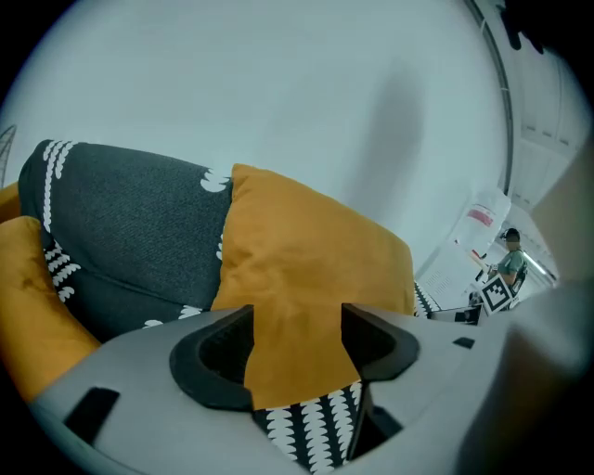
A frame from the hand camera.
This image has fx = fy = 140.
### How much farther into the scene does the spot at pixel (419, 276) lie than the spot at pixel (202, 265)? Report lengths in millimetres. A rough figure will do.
532 mm behind.

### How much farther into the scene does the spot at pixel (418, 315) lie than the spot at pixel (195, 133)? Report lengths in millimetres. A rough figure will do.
207 mm behind.

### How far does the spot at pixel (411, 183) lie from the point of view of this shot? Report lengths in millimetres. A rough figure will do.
It's roughly 400 mm from the lens.

